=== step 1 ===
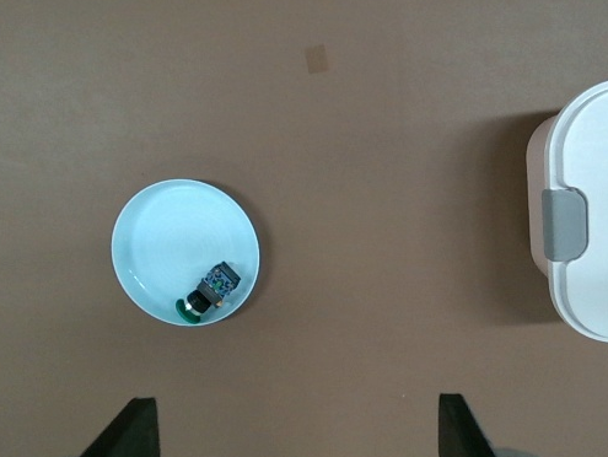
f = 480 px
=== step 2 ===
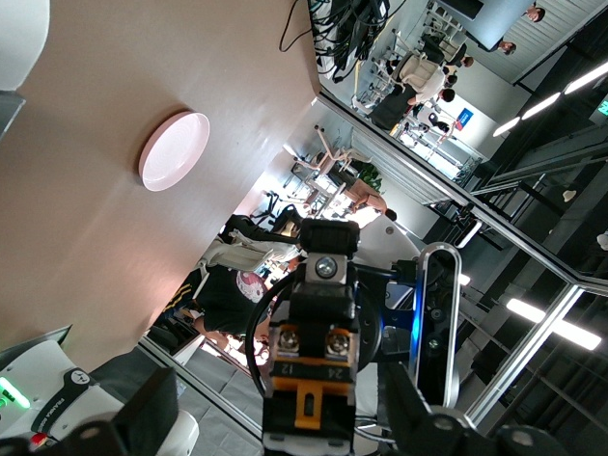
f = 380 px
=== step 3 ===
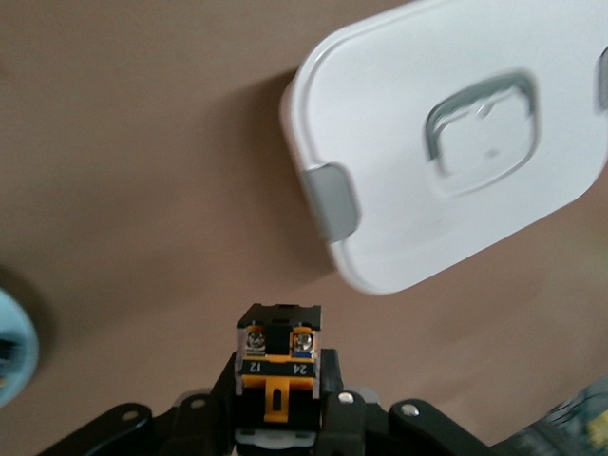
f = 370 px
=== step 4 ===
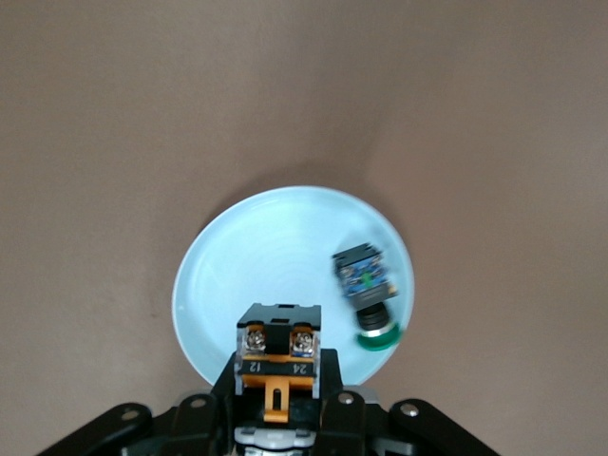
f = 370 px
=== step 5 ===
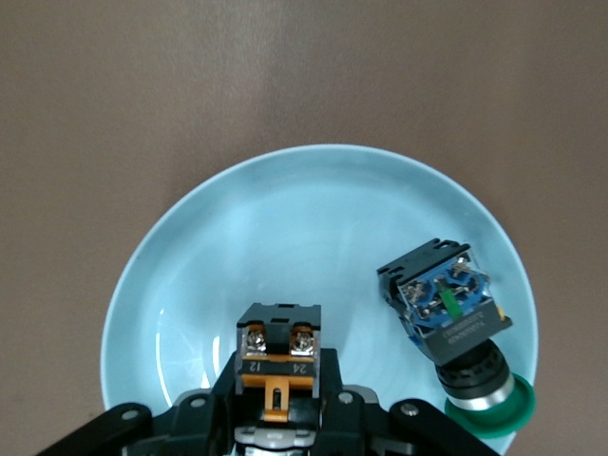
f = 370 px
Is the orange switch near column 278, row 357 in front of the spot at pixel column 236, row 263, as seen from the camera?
yes

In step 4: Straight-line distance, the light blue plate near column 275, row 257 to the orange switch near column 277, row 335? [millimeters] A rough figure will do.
154

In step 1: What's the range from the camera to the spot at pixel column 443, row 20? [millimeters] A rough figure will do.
523

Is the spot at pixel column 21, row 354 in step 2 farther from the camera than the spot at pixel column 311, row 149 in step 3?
yes

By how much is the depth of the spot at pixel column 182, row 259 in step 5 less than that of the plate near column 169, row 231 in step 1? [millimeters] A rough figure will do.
448

